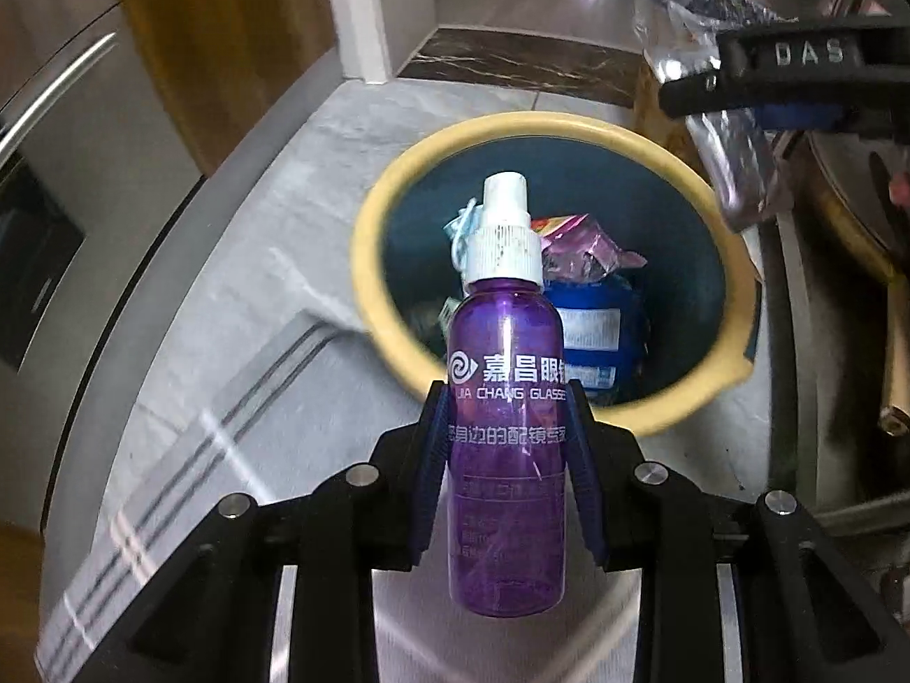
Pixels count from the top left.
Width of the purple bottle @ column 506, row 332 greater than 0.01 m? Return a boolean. True
